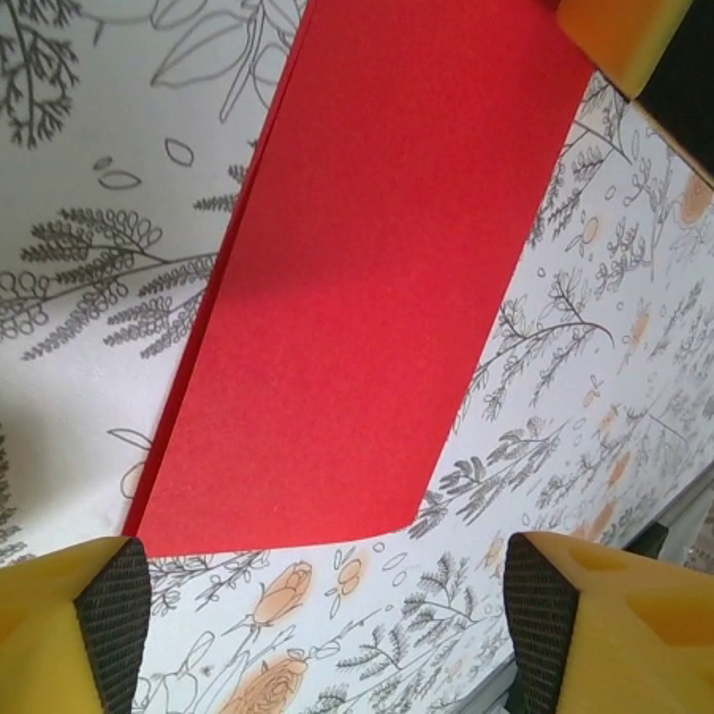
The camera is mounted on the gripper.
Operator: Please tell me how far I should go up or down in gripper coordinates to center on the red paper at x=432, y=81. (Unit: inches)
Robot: 2.5 inches up
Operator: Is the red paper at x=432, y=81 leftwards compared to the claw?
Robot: no
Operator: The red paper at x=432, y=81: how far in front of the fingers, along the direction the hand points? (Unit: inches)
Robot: 2.5 inches
